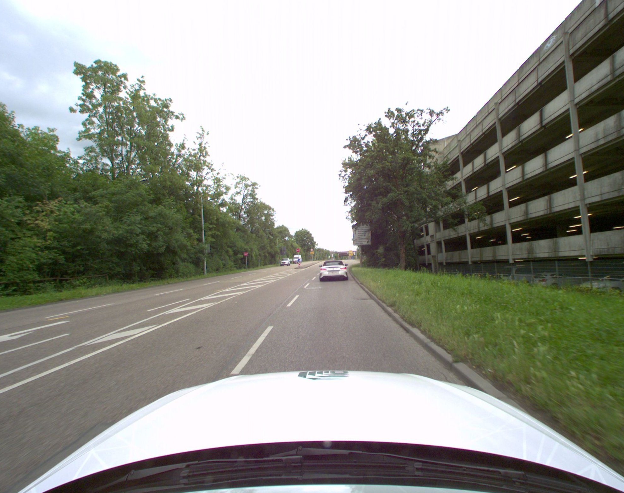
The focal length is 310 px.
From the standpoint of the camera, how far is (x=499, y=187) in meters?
25.7

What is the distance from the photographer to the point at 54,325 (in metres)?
8.29

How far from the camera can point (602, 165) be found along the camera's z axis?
19.7 m

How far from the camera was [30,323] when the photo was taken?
889cm

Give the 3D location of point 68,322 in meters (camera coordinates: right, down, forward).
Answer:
(-6.63, 2.06, 8.48)

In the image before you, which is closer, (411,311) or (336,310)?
(411,311)

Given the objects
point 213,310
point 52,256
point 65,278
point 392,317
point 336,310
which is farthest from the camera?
point 65,278

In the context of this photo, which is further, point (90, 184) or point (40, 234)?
point (90, 184)

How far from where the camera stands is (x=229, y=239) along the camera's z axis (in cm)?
4405

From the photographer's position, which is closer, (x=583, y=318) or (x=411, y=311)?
(x=583, y=318)

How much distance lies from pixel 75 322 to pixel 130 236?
511 inches

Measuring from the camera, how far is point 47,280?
16436 mm

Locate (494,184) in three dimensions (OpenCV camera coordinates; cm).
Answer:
(1594, -529, 2658)

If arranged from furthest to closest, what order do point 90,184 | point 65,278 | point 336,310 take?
point 90,184 → point 65,278 → point 336,310

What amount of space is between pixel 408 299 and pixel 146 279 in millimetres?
22188

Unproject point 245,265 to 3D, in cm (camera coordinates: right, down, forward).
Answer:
(-1073, 313, 5008)

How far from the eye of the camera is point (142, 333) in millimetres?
6606

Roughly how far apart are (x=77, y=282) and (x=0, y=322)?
29.1 ft

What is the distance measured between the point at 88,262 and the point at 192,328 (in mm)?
15623

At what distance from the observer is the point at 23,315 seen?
10.8m

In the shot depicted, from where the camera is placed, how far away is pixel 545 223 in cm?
2419

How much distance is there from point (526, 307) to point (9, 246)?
64.1ft

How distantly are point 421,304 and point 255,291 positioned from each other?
9.60m
